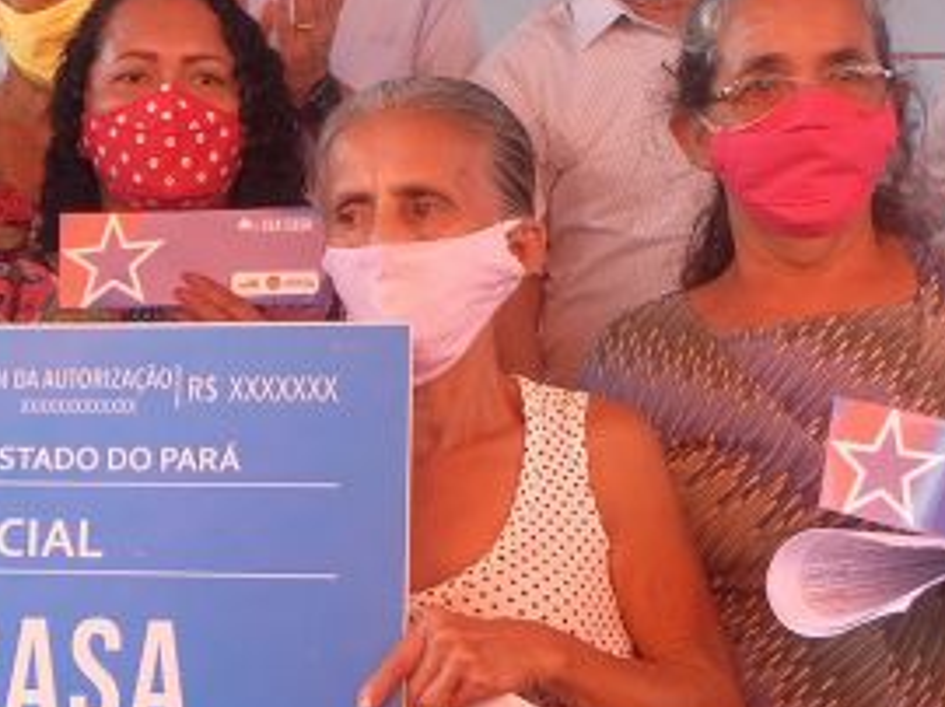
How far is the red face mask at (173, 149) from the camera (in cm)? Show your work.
Endpoints: (82, 145), (243, 145)
Real size ≈ 15.1 cm
Apparent size = 243 − 82 = 161 px
Focal length ≈ 2250 px
Depth = focal length × real size ÷ apparent size = 2250 × 15.1 ÷ 161 = 211.0 cm
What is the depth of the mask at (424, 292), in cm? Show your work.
Endpoints: (340, 305), (526, 277)
Real size ≈ 14.9 cm
Apparent size = √((526 − 340)² + (305 − 277)²) = 188 px
Depth = focal length × real size ÷ apparent size = 2250 × 14.9 ÷ 188 = 178.3 cm
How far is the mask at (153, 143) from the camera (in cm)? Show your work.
Endpoints: (82, 145), (243, 145)
Real size ≈ 15.1 cm
Apparent size = 243 − 82 = 161 px
Depth = focal length × real size ÷ apparent size = 2250 × 15.1 ÷ 161 = 211.0 cm
